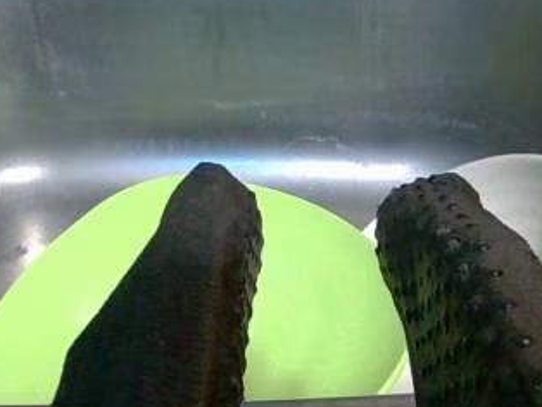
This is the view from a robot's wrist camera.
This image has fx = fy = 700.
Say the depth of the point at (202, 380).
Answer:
63 mm
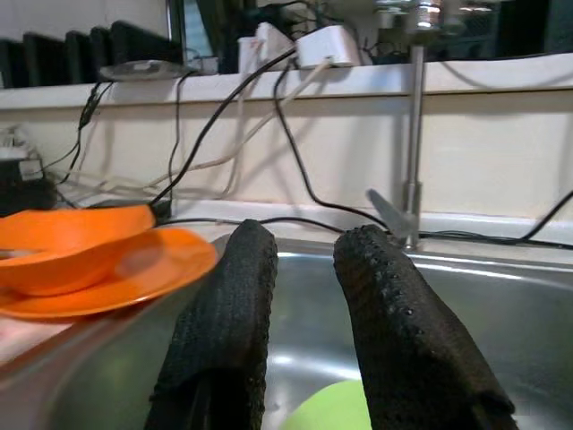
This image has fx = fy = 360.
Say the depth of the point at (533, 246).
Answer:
458 mm
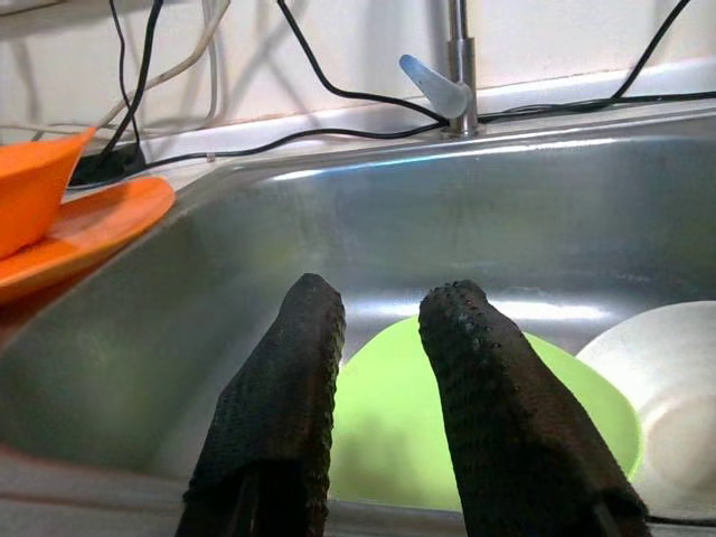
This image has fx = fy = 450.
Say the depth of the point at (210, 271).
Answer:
402 mm
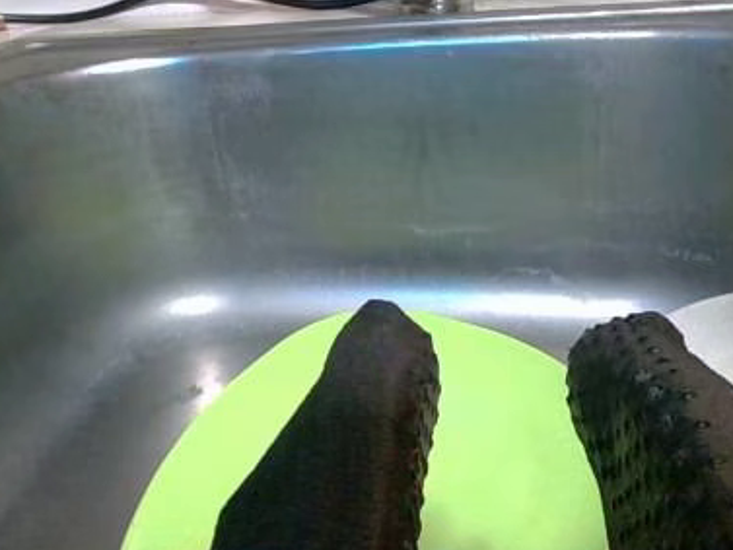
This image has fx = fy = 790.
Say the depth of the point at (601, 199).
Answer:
442 mm
